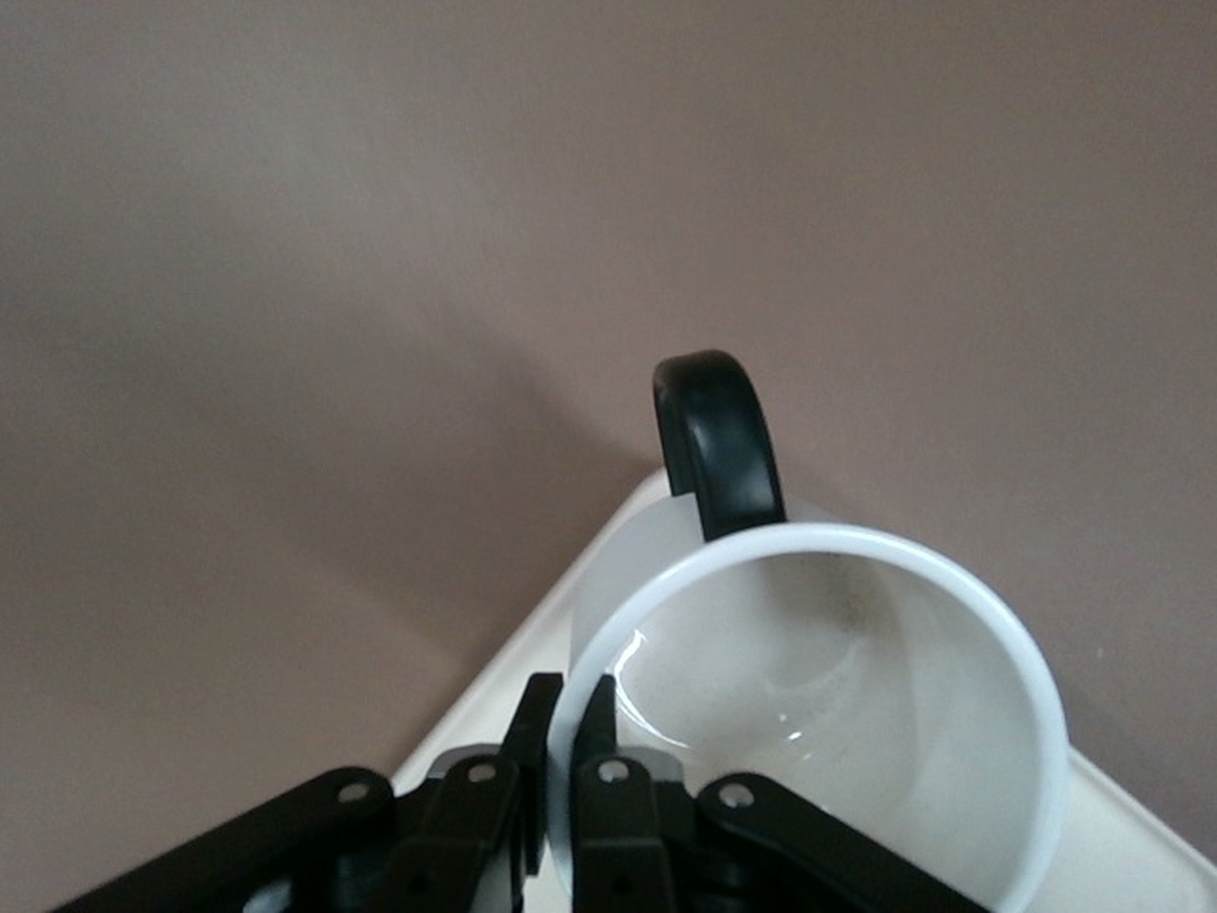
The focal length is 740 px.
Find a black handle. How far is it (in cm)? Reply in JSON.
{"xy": [712, 419], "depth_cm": 13.1}
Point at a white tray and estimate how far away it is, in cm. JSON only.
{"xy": [1122, 864], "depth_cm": 29.0}
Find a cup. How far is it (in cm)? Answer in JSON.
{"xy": [784, 641], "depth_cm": 20.4}
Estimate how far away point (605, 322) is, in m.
0.296
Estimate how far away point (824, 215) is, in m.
0.296
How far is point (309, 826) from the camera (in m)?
0.104
